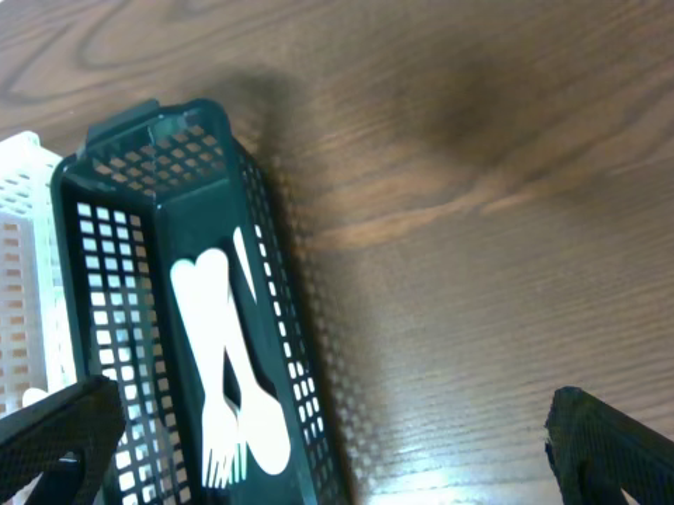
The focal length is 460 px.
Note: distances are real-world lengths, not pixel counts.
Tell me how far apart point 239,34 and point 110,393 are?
1.105 ft

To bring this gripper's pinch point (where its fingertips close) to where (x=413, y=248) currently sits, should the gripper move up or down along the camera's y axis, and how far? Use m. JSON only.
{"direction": "up", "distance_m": 0.037}

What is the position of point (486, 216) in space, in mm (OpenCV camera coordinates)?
(95, -23, 291)

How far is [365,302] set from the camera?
30.5 cm

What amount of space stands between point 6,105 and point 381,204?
0.375 metres

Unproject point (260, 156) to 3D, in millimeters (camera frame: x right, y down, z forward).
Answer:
(-58, -72, 341)

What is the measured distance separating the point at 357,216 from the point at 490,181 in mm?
90

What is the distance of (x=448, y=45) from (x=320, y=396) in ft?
0.833

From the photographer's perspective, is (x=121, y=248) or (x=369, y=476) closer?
(x=369, y=476)

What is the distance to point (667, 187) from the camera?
0.265 m

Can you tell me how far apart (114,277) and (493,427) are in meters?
0.259

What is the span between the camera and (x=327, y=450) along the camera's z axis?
278 millimetres

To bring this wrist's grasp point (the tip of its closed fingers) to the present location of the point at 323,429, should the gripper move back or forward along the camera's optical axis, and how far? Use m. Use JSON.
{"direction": "forward", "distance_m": 0.188}

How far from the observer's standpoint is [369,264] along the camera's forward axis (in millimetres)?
308

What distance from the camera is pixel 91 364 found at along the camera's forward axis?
0.265 metres

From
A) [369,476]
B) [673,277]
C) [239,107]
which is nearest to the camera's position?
[673,277]

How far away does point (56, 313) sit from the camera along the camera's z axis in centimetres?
27.3

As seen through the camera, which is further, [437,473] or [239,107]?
[239,107]

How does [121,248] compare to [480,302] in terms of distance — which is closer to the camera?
[480,302]

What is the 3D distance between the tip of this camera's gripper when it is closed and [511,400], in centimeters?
21.5

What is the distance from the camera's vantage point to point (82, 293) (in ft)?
0.895

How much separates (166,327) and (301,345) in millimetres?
114

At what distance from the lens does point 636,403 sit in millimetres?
256

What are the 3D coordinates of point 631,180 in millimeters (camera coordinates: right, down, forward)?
(175, -43, 270)

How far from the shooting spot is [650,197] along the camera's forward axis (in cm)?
26.7

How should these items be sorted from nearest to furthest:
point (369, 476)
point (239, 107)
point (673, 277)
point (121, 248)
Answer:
point (673, 277), point (369, 476), point (121, 248), point (239, 107)

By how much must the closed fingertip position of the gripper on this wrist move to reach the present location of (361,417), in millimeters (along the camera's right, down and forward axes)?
(17, 73, 202)
